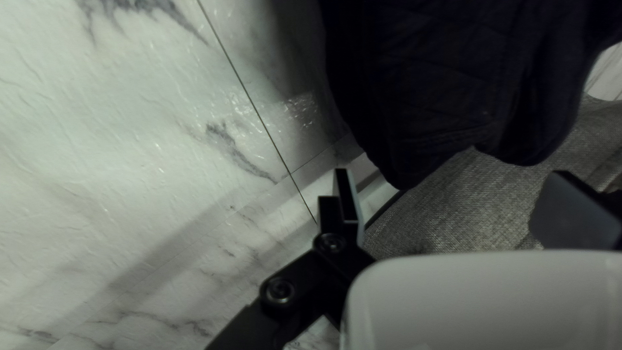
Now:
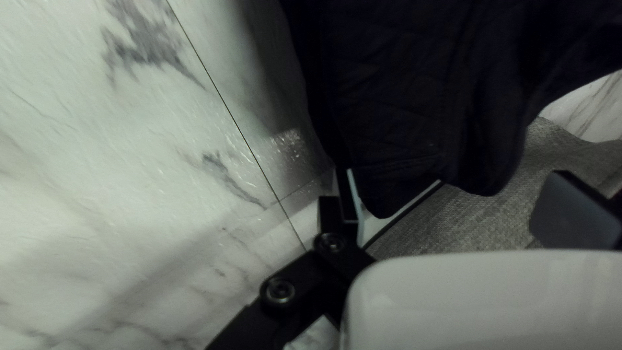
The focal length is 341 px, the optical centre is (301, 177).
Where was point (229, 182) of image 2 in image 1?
[237, 155]
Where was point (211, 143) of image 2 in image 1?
[215, 111]
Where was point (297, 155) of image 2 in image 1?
[311, 121]
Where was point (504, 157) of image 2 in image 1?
[558, 125]
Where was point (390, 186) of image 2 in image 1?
[434, 160]
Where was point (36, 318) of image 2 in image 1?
[26, 318]
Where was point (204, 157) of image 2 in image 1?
[208, 128]
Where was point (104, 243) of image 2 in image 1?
[99, 232]
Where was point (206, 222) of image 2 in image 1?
[212, 200]
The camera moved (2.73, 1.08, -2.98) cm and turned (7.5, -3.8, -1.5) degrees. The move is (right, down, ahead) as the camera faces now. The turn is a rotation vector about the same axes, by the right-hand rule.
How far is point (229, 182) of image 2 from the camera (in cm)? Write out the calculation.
Same point in image 1: (237, 155)
Lens distortion: small
With the camera's turn undone = (237, 155) rotated by (-7.5, 3.8, 1.5) degrees = (260, 198)
Parallax in x = 260 - 229 = 31 px
Pixels from centre = 260 - 301 = -41 px
Depth = (focal length * move right - pixels from centre * move ahead) / parallax = (341 * 2.73 - (-41) * (-2.98)) / 31 = (930.93 - 122.18) / 31 = 808.75 / 31 = 26.1 cm
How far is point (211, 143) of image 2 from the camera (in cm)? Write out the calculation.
Same point in image 1: (215, 111)
Lens distortion: small
With the camera's turn undone = (215, 111) rotated by (-7.5, 3.8, 1.5) degrees = (241, 155)
Parallax in x = 241 - 211 = 30 px
Pixels from centre = 241 - 301 = -60 px
Depth = (focal length * move right - pixels from centre * move ahead) / parallax = (341 * 2.73 - (-60) * (-2.98)) / 30 = (930.93 - 178.8) / 30 = 752.13 / 30 = 25.1 cm
